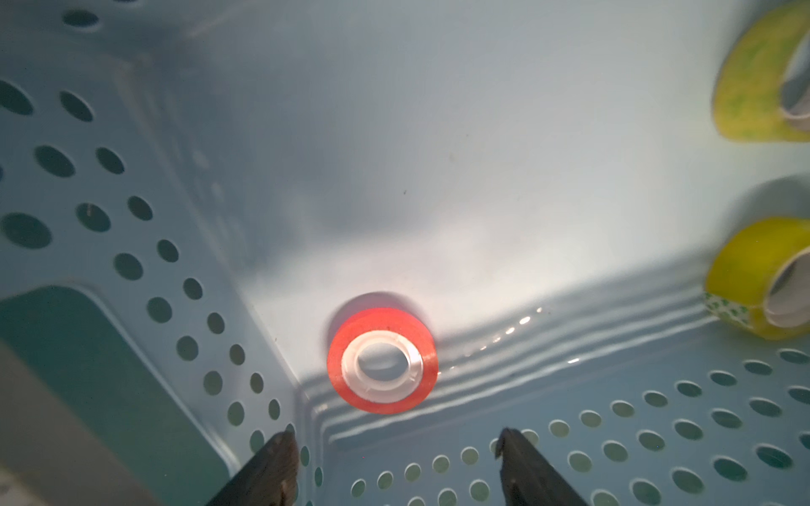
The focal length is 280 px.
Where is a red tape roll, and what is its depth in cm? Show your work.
Location: (384, 318)
Edge pixels: (327, 361), (437, 361)
Apparent span = 437 - 327 = 110 px
True span ≈ 5.4 cm
Depth = focal length × true span / apparent span = 280 × 5.4 / 110 = 13.7 cm
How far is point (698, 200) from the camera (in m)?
0.117
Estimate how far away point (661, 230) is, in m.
0.122
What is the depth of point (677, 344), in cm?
14.3
